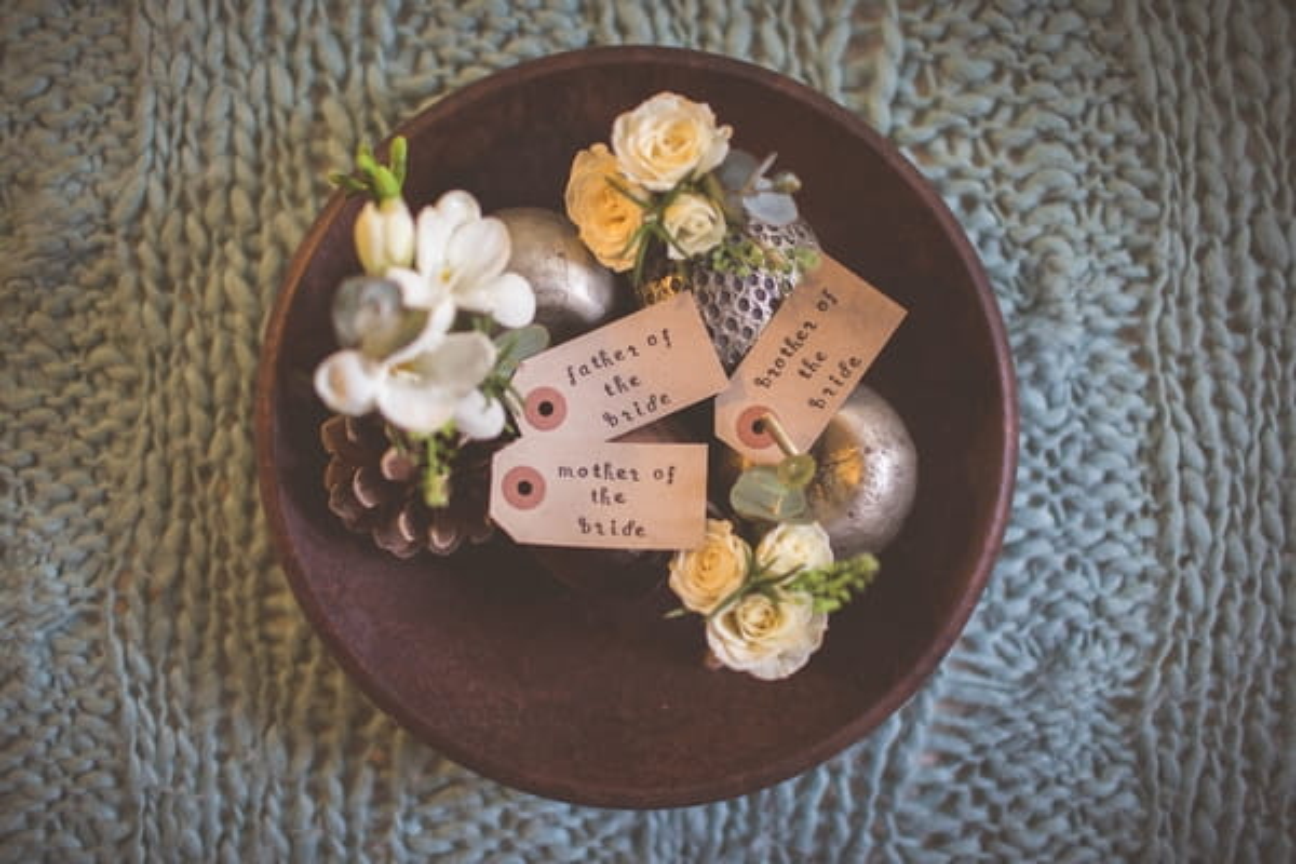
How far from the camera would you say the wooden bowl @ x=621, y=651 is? 23.4 in
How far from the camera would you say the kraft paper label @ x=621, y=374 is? 22.2 in
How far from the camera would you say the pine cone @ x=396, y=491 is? 21.7 in
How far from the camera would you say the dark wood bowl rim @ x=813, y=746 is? 22.3 in
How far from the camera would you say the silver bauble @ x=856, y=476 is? 21.9 in
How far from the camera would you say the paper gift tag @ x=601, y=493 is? 21.9 in
